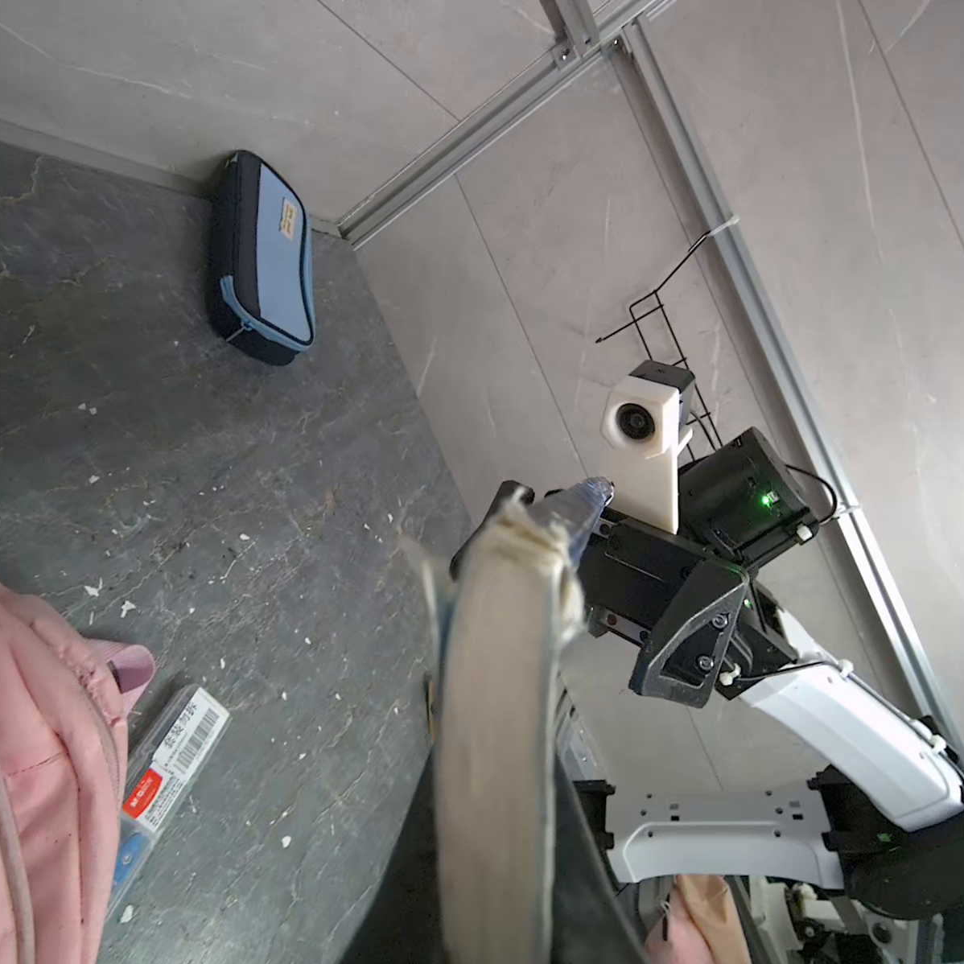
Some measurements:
Relative to the camera, the blue pencil case located at (267, 258) sits at a depth of 57.9 cm.
In real life, the blue pencil case located at (267, 258) is about 23.5 cm long.
